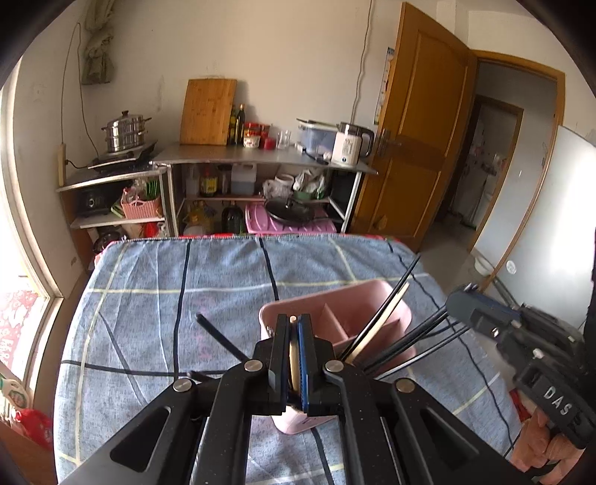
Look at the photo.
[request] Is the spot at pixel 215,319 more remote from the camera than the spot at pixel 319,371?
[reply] yes
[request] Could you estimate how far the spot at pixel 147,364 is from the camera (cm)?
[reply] 24 centimeters
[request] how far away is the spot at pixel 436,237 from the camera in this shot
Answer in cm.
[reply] 238 centimeters
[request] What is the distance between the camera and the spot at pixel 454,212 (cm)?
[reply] 283 centimeters
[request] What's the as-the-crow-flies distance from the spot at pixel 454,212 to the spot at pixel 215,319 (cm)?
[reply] 367 centimeters
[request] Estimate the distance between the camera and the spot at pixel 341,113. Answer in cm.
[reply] 132 centimeters
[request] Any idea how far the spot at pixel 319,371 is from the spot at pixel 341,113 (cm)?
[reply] 166 centimeters
